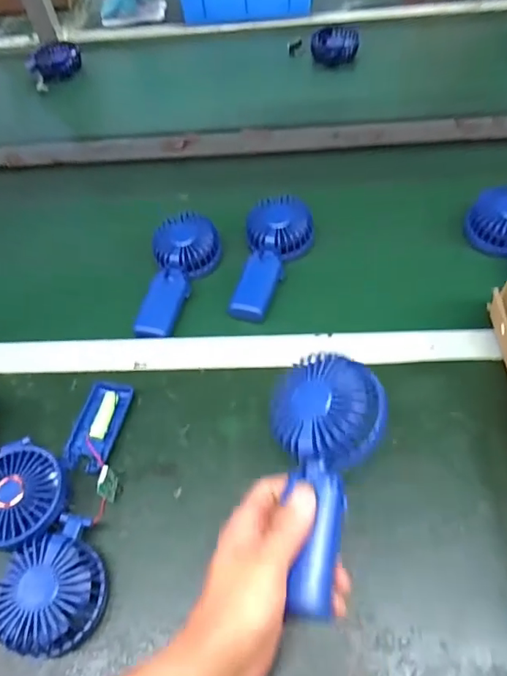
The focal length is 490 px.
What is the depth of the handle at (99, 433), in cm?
49.9
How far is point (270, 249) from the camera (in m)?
0.589
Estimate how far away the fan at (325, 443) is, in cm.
34.6
